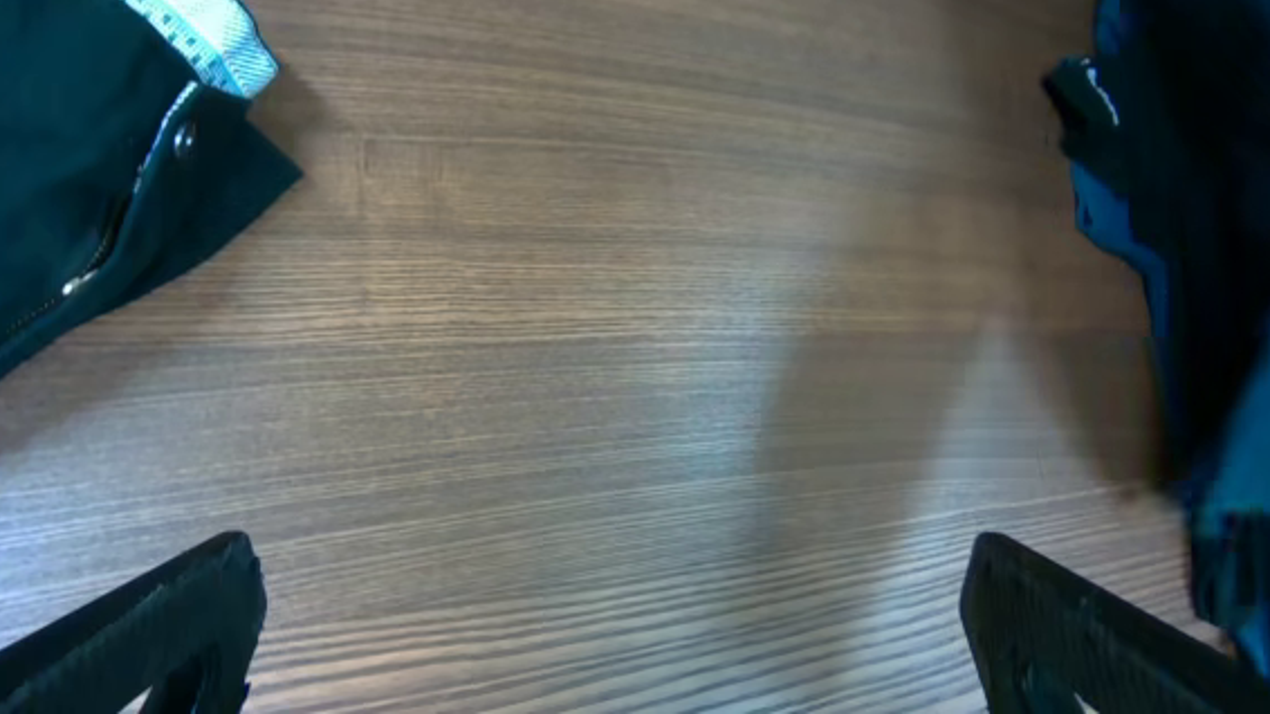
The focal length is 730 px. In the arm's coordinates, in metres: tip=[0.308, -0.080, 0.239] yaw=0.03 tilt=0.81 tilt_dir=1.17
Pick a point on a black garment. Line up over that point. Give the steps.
Black garment: at (90, 167)
Where the gripper would land: (381, 522)
Offset right in the picture ~ -0.110 m
Offset up in the picture ~ 0.111 m
Picture right, in the arm's axes = (cos(yaw), sin(yaw)) = (cos(0.03), sin(0.03)) = (1.000, 0.030)
Picture up, in the arm's axes = (-sin(yaw), cos(yaw)) = (-0.030, 1.000)
Move = offset right * picture right + offset up * picture up = -0.110 * (1.000, 0.030) + 0.111 * (-0.030, 1.000) = (-0.113, 0.108) m
Target = tip + move = (0.308, -0.080) + (-0.113, 0.108) = (0.195, 0.028) m
Length of the move = sqrt((-0.113)**2 + 0.108**2) = 0.156 m
Lined up before the move (within 0.02 m)? 0.156 >= 0.02, so no
